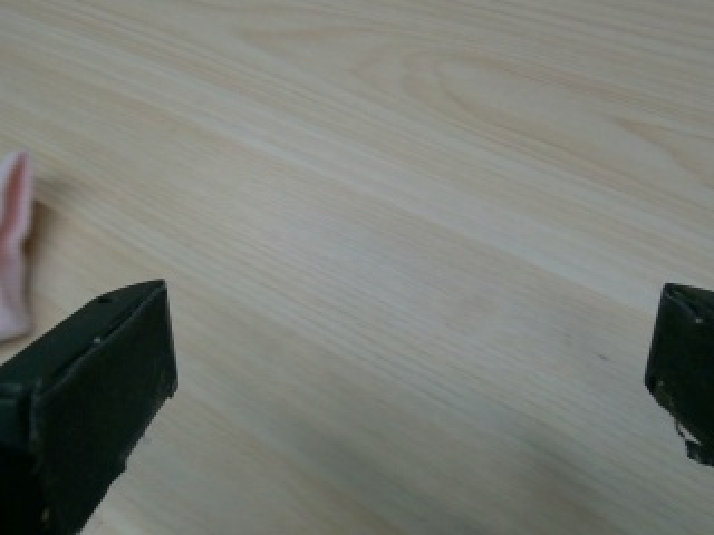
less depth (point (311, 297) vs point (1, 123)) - Point (311, 297).
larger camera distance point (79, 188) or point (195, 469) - Point (79, 188).
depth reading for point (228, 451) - 0.128 meters.
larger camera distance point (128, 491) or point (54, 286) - Point (54, 286).
